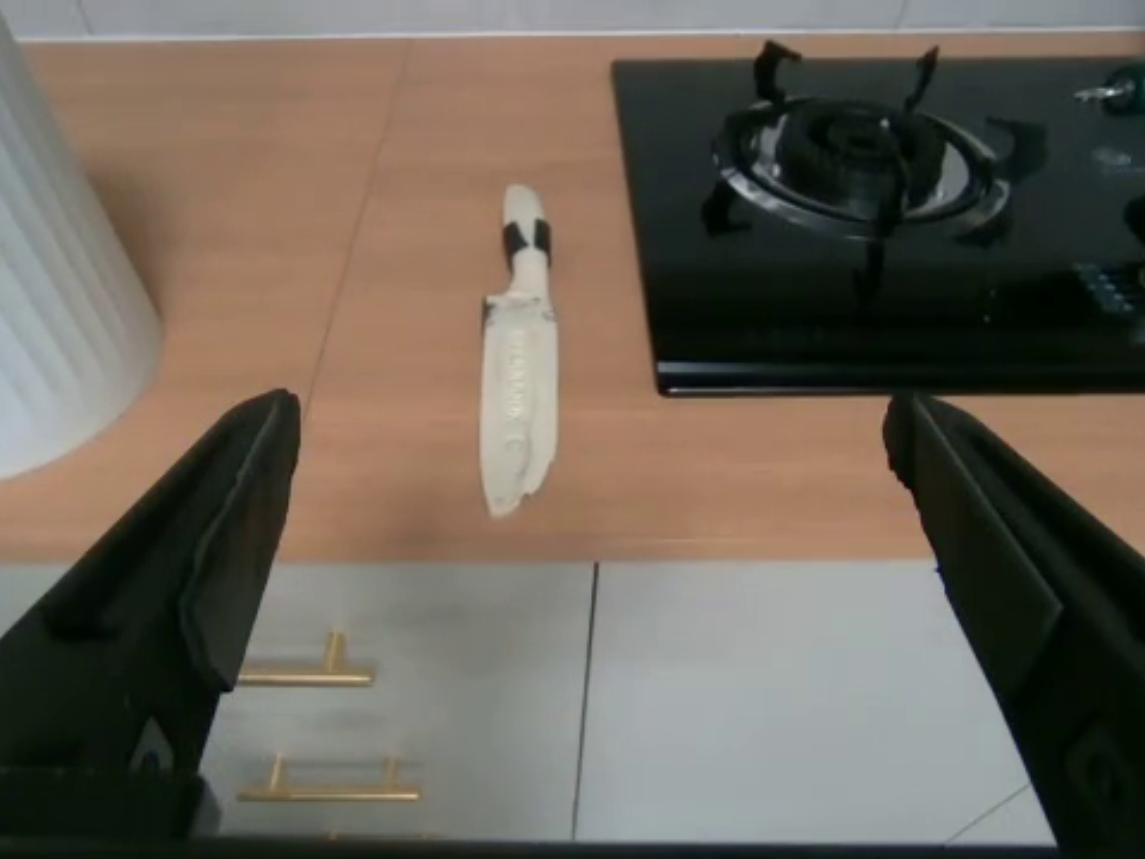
I'd like to know the width of the knife at pixel x=521, y=368. Answer in millimeters.
Answer:
37
How far is the stove at pixel x=921, y=230 from me, looking through this camera? Answer in millimeters.
Answer:
484
